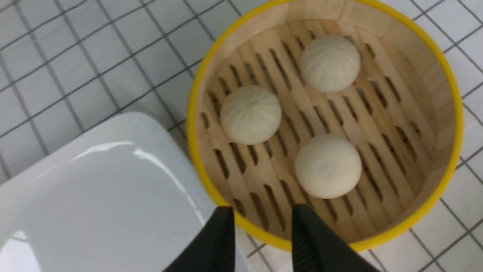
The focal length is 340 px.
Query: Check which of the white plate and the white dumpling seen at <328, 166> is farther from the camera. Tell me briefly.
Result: the white plate
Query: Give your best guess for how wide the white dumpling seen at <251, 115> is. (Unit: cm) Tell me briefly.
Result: 5.2 cm
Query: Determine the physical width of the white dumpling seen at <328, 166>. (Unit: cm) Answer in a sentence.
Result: It's about 5.2 cm across.
